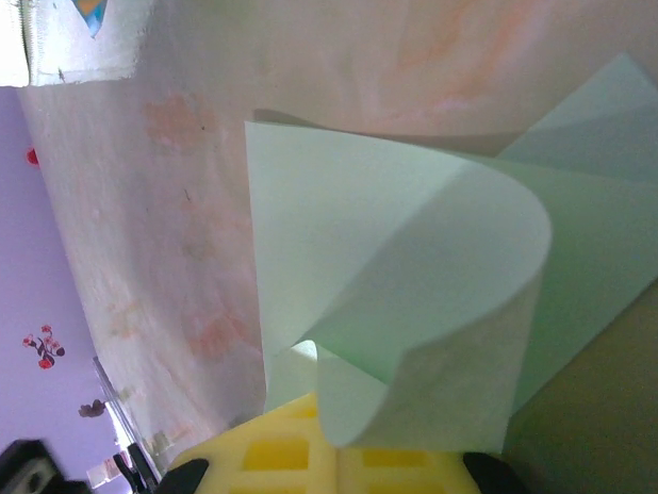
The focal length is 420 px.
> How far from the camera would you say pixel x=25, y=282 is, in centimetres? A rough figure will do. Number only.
58
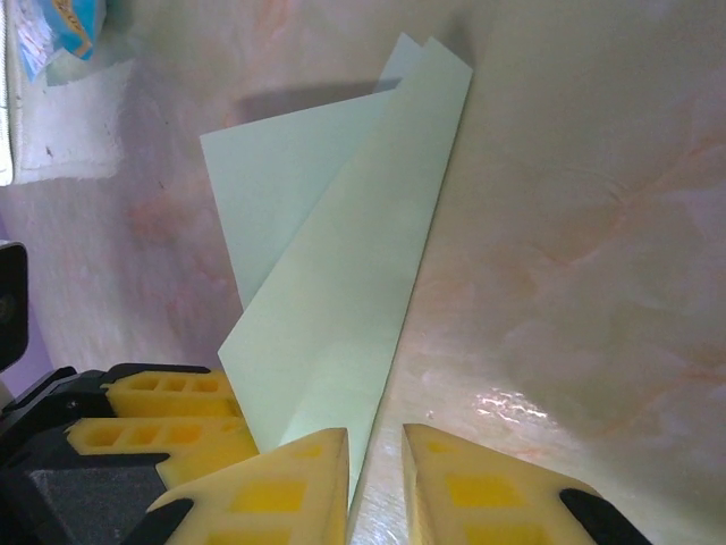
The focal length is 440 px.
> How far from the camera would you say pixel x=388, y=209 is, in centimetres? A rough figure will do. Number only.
10
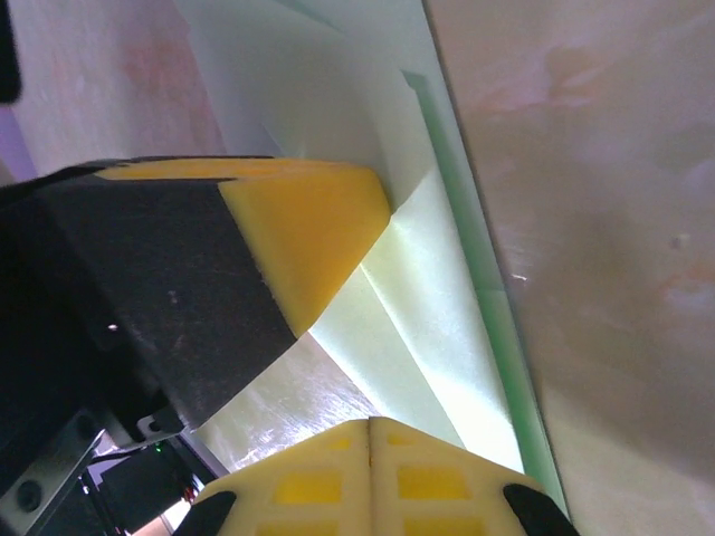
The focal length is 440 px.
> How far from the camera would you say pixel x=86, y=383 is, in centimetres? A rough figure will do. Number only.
10
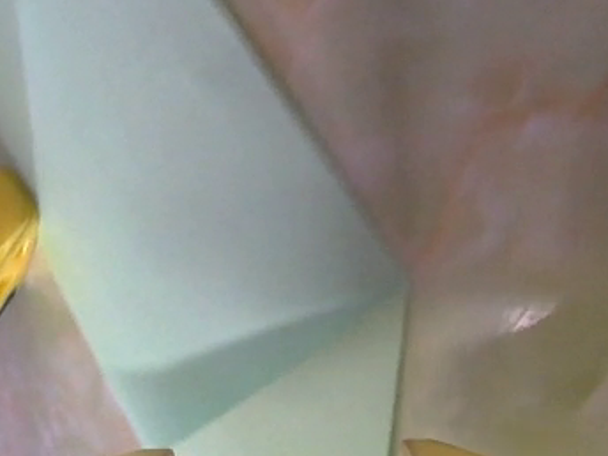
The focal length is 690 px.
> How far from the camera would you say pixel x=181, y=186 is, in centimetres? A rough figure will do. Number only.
12
